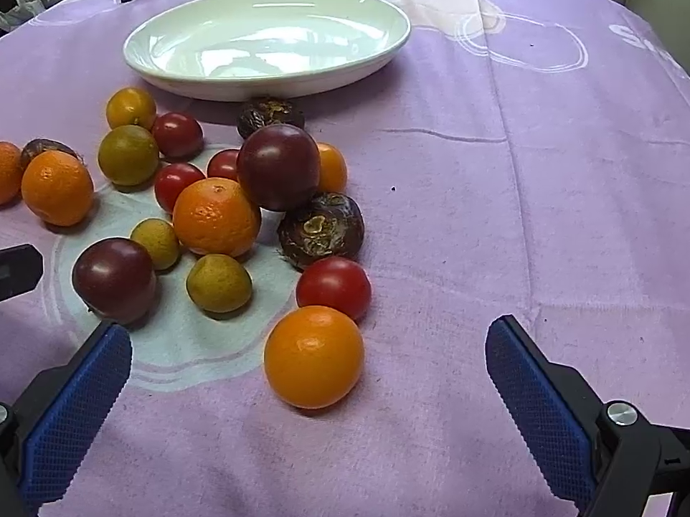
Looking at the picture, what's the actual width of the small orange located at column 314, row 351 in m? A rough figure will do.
0.04 meters.
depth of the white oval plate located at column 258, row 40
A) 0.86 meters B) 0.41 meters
B
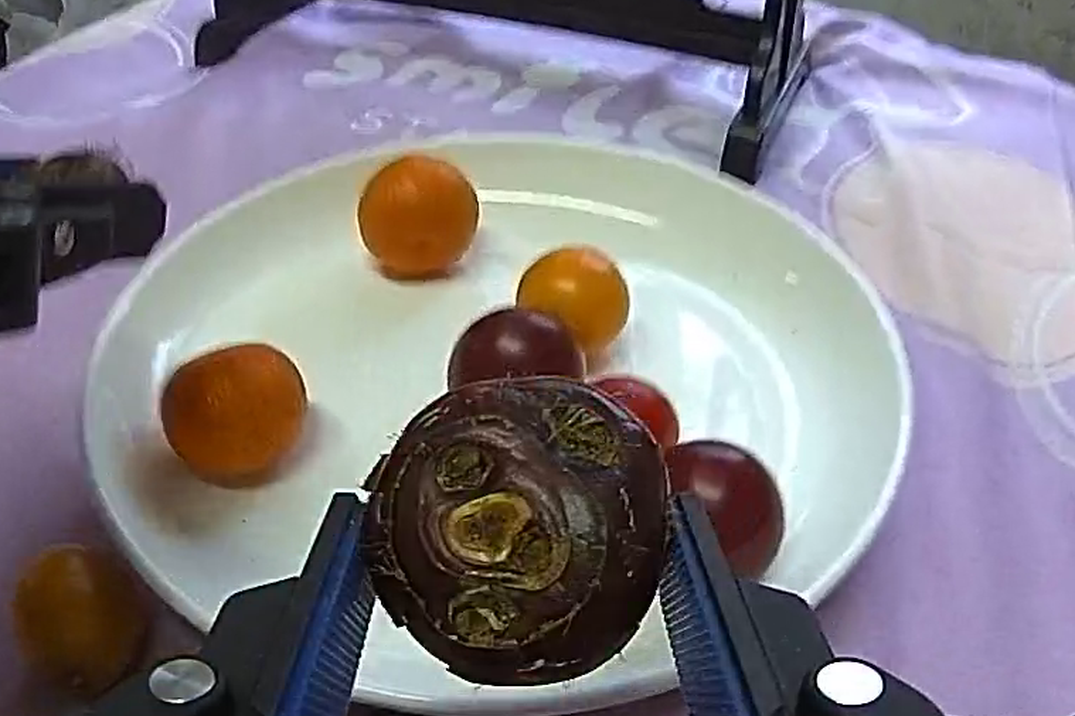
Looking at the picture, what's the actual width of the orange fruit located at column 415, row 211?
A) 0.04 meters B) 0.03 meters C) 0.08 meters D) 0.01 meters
A
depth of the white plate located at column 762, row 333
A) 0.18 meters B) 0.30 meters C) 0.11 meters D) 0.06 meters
B
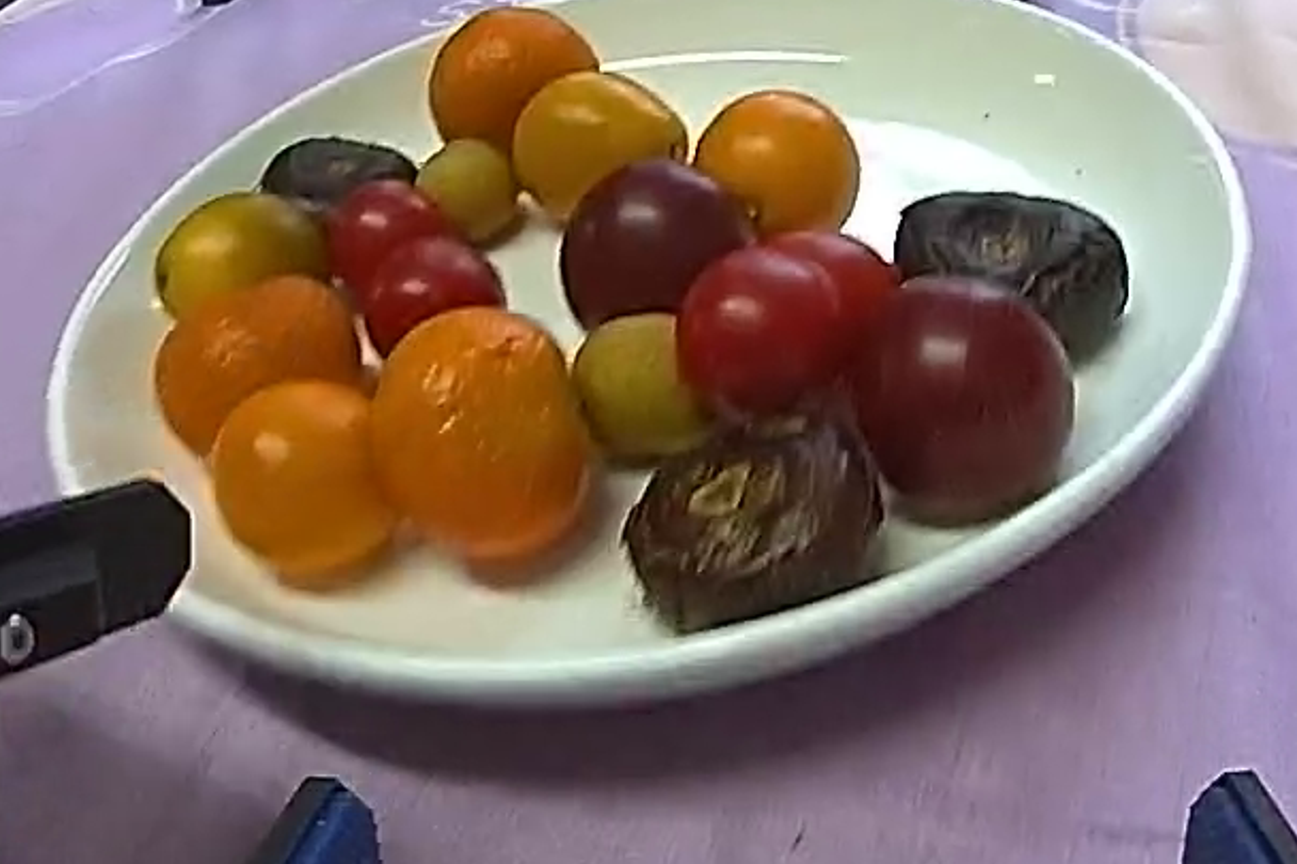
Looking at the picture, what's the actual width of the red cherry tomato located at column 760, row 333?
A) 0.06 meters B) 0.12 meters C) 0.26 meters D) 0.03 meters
D
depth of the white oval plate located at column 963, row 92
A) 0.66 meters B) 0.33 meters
B
